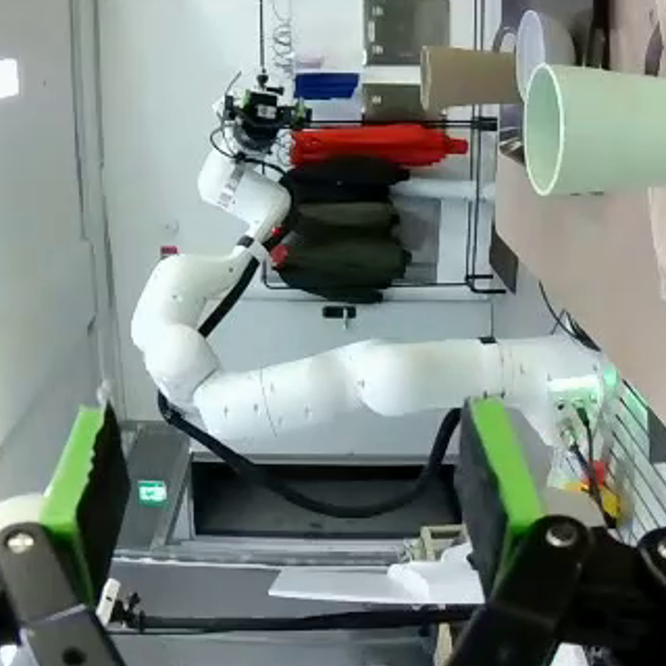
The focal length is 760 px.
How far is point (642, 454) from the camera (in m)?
0.932
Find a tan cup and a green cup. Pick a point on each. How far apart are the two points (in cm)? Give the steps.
Tan cup: pixel (458, 78), depth ≈ 95.2 cm
Green cup: pixel (606, 130), depth ≈ 42.9 cm
Offset in the image plane ≈ 14.0 cm
Depth offset = 95.2 - 42.9 = 52.3 cm
Straight-line distance = √(offset in the image plane² + depth offset²) = √(14.0² + 52.3²) = 54.1 cm
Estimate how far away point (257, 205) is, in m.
1.350
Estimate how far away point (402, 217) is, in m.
4.696
